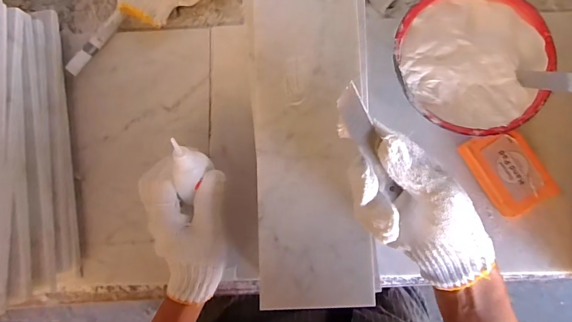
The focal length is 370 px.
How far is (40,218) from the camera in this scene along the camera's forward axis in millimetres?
407

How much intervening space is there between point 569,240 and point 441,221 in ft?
0.829

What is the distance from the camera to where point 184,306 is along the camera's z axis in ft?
1.233

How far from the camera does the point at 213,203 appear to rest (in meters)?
0.374

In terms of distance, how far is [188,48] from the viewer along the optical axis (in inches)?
18.43

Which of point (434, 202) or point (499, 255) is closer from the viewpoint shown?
point (434, 202)

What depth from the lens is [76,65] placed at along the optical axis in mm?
464

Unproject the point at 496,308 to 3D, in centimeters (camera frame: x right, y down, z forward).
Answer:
(16.9, 11.8, 29.0)

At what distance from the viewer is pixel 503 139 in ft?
1.266

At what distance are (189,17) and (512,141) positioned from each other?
413 millimetres

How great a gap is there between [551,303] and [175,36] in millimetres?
1301

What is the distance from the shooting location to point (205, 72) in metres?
0.461

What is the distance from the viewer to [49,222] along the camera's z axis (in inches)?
16.31

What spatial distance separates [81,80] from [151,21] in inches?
4.37

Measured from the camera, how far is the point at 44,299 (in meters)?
0.469

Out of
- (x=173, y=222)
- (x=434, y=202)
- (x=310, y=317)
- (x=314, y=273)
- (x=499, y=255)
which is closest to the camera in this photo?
(x=434, y=202)

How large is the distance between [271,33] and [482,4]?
0.786 feet

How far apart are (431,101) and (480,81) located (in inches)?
2.28

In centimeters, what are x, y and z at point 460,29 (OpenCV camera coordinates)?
(19.4, -14.5, 39.4)

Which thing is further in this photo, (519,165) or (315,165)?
(519,165)

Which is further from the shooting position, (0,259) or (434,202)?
(0,259)

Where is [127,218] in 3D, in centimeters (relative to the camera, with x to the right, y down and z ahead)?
(-18.3, 6.6, 44.7)

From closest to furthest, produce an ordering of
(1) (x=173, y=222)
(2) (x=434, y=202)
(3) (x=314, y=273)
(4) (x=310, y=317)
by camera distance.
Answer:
(2) (x=434, y=202) → (3) (x=314, y=273) → (1) (x=173, y=222) → (4) (x=310, y=317)
